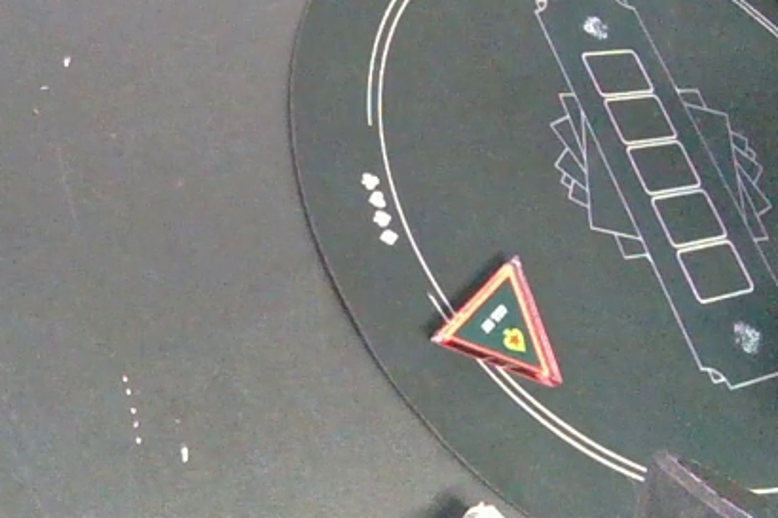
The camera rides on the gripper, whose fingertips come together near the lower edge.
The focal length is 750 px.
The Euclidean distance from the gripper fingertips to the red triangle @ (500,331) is 301 mm.
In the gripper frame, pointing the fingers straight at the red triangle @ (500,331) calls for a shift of 101 mm right and 132 mm down.
